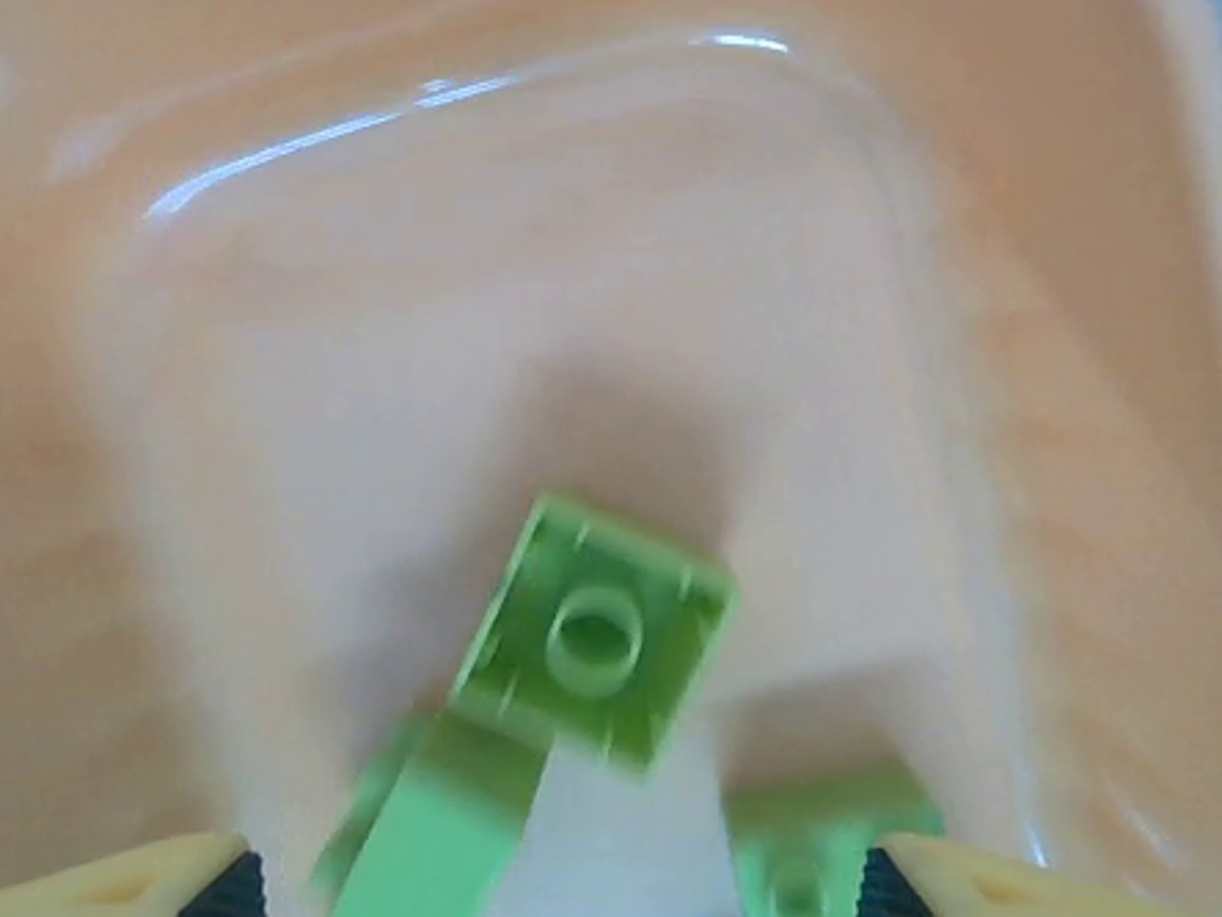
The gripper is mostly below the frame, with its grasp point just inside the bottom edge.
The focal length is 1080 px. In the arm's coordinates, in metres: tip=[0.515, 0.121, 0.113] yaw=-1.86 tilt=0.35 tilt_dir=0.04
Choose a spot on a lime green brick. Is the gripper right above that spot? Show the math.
Lime green brick: at (604, 623)
Going straight down, the gripper lands at: (611, 671)
Gap right in the image ≈ -0.001 m
Gap up in the image ≈ 0.007 m
Image right, in the arm's axes = (cos(yaw), sin(yaw)) = (cos(-1.86), sin(-1.86)) = (-0.285, -0.958)
Image up, in the arm's axes = (-sin(yaw), cos(yaw)) = (0.958, -0.285)
Move = gap right × image right + gap up × image up = -0.001 × (-0.285, -0.958) + 0.007 × (0.958, -0.285) = (0.007, -0.001) m
New position = tip + move = (0.515, 0.121) + (0.007, -0.001) = (0.522, 0.120) m
Distance to move = √(0.007² + (-0.001)²) = 0.007 m
Lined up (within 0.02 m)? 0.007 < 0.02, so yes
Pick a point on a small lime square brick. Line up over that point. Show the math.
Small lime square brick: at (419, 852)
Going straight down, the gripper lands at: (611, 671)
Gap right in the image ≈ -0.026 m
Gap up in the image ≈ -0.024 m
Image right, in the arm's axes = (cos(yaw), sin(yaw)) = (cos(-1.86), sin(-1.86)) = (-0.285, -0.958)
Image up, in the arm's axes = (-sin(yaw), cos(yaw)) = (0.958, -0.285)
Move = gap right × image right + gap up × image up = -0.026 × (-0.285, -0.958) + (-0.024) × (0.958, -0.285) = (-0.016, 0.032) m
New position = tip + move = (0.515, 0.121) + (-0.016, 0.032) = (0.499, 0.153) m
Distance to move = √((-0.016)² + 0.032²) = 0.036 m
Lined up to begin with (within 0.02 m)? 0.036 ≥ 0.02, so no
